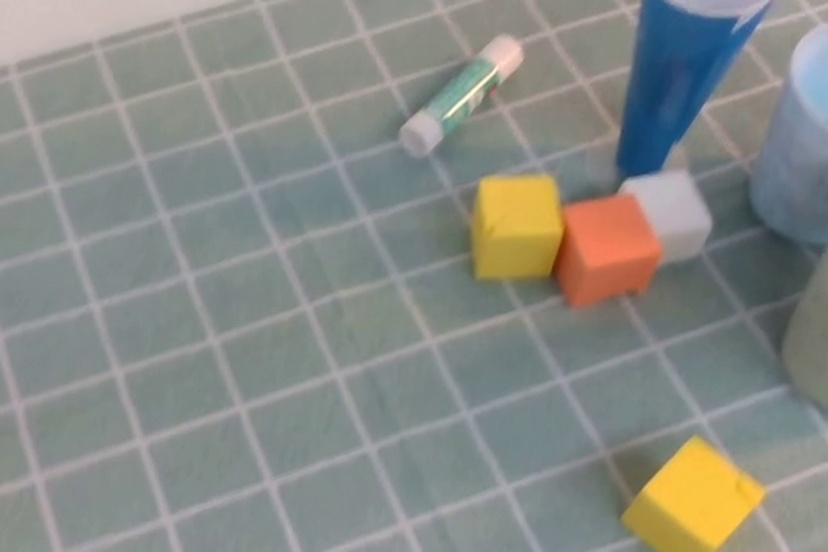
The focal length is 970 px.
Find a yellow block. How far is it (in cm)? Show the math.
Position in the image: (696, 501)
Edge pixels: (652, 549), (731, 462)
Apparent size = √((731 - 652)² + (549 - 462)²) = 118 px
True size ≈ 5.0 cm
Depth = focal length · true size / apparent size = 970 · 5.0 / 118 = 41.1 cm
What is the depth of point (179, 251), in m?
0.507
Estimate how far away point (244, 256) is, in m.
0.503
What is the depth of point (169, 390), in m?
0.468
